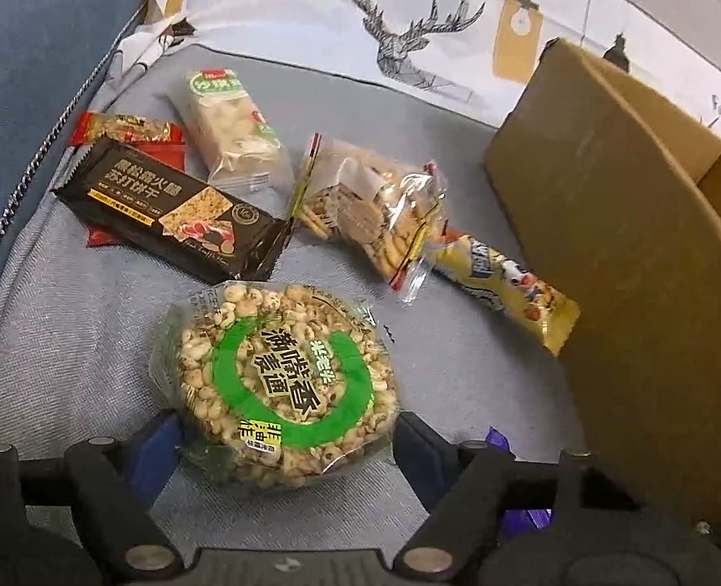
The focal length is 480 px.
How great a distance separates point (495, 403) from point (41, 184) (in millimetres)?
266

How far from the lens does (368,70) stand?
0.431 metres

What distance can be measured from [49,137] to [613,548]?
0.277 metres

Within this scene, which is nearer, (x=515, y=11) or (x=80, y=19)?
(x=80, y=19)

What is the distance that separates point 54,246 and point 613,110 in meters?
0.324

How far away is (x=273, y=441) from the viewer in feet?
0.418

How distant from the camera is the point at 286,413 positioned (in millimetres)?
134

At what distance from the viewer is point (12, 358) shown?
0.149 meters

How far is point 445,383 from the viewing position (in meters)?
0.234

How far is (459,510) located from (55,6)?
26.2 cm

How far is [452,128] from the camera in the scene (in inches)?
16.24

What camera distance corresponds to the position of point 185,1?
1.323 ft

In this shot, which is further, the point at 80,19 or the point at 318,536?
the point at 80,19

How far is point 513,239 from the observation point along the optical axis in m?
0.338

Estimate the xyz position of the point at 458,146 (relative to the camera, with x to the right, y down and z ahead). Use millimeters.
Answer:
(88, -127, 397)

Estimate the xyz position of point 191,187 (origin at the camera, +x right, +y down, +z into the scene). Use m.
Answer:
(-0.085, -0.055, 0.226)

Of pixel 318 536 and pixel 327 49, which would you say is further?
pixel 327 49

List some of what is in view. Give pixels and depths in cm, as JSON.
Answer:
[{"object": "grey cushion", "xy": [63, 352], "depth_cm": 16.6}, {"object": "round puffed-grain pack", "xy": [282, 384], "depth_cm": 13.9}]
